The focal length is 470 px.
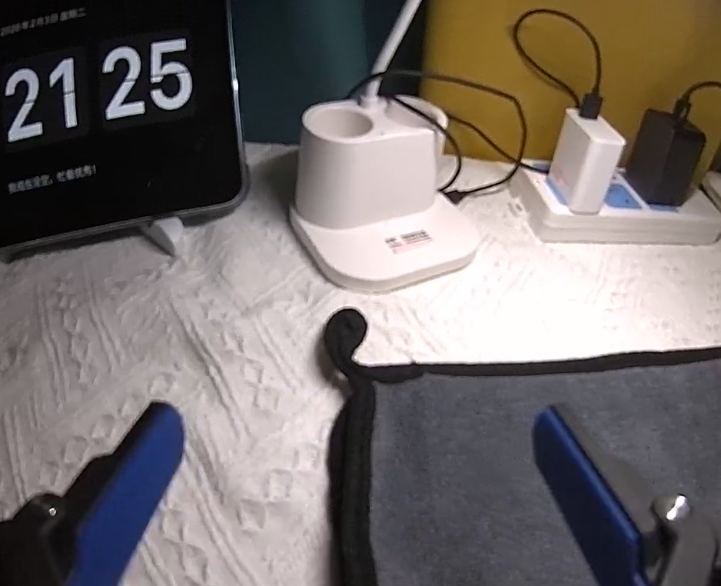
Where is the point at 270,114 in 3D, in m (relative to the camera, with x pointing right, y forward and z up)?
(-0.068, 0.334, 0.134)

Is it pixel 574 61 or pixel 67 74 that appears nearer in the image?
pixel 67 74

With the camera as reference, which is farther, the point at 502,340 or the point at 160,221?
the point at 160,221

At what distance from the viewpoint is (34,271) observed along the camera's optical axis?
9.64 inches

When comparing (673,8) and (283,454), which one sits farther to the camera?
(673,8)

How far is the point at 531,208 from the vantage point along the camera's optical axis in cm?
31.9

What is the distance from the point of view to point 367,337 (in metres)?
0.236

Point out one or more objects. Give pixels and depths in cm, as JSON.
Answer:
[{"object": "tablet clock", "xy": [65, 109], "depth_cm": 23.2}, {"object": "grey towel", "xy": [639, 427], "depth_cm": 19.5}]

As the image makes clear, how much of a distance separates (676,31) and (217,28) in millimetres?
325

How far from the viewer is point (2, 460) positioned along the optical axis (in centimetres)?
15.9

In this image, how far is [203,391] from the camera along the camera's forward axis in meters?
0.204

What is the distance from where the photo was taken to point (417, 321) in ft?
0.807

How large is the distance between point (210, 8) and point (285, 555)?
300mm

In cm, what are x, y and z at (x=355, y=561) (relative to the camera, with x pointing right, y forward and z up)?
(-0.1, 14.2, -9.1)

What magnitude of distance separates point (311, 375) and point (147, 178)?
160 millimetres

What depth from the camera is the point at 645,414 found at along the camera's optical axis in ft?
0.658

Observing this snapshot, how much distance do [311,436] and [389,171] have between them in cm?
15.5

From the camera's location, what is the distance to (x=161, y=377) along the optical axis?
0.205 metres
